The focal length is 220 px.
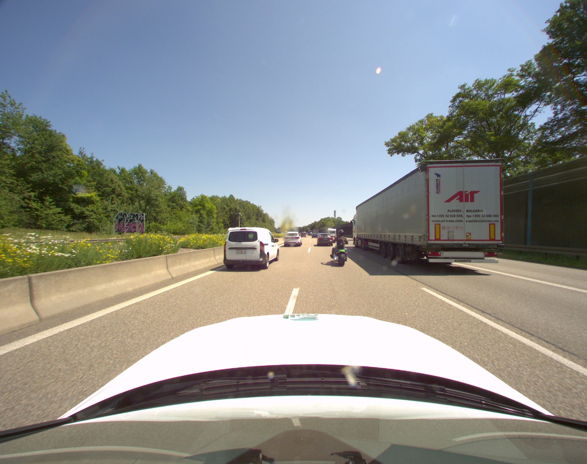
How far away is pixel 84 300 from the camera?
182 inches

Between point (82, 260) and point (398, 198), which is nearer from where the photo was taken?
point (82, 260)

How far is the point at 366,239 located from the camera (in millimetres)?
18381

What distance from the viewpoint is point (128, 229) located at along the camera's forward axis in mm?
32410

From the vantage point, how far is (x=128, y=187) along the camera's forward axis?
2165 inches

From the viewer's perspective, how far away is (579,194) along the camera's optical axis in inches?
416

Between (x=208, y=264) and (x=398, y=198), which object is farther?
(x=398, y=198)

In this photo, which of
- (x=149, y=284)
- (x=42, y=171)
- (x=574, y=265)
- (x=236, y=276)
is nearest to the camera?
(x=149, y=284)

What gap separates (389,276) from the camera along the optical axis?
295 inches

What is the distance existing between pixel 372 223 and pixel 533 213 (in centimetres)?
891

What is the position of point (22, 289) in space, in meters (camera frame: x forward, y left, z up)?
(3.75, 4.70, -0.99)

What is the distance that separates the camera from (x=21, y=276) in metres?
3.86

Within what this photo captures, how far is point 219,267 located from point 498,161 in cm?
1132

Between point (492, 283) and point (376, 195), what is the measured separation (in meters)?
9.14

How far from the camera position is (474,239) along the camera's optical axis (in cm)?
736

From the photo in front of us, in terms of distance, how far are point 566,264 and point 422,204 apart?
7417 mm

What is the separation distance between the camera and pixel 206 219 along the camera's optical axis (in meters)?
67.5

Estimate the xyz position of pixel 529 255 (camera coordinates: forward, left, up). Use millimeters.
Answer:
(11743, -12378, -1322)

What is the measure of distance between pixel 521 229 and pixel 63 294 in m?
20.7

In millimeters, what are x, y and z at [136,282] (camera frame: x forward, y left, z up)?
(5992, 4400, -1397)

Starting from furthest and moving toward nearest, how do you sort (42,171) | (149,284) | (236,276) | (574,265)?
(42,171) > (574,265) > (236,276) > (149,284)

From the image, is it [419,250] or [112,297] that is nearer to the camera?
[112,297]

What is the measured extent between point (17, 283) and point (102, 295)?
1455 millimetres
